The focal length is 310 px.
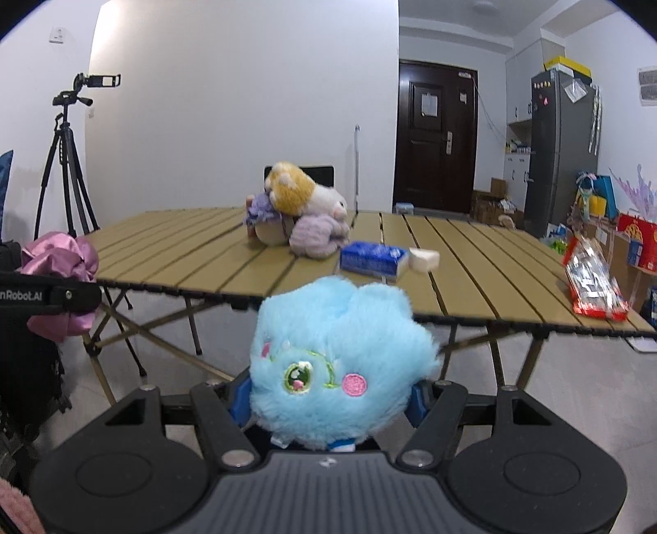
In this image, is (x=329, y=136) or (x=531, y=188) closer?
(x=329, y=136)

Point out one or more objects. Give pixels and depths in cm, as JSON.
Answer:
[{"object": "fluffy blue plush toy", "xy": [336, 369], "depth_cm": 10.7}]

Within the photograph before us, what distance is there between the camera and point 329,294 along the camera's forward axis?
0.131 metres

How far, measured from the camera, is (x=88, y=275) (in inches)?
6.57

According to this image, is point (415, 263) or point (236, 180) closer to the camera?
point (415, 263)

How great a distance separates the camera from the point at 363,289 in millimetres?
131

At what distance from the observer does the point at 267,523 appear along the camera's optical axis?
38 millimetres

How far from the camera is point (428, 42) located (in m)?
2.945

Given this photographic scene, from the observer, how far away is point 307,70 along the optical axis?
1570mm

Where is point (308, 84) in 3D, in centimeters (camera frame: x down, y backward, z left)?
(-136.0, -161.6, 14.2)

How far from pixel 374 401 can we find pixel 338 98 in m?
1.998

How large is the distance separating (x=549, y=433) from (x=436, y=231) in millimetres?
612

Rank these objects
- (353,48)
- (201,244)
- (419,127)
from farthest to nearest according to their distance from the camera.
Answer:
(419,127) → (353,48) → (201,244)

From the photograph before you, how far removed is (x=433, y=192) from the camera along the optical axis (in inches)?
151.39

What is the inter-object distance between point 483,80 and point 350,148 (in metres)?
3.120

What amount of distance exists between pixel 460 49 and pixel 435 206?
8.006ft

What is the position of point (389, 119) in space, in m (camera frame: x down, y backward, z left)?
(-1.099, -1.646, -0.368)

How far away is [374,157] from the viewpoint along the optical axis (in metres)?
1.762
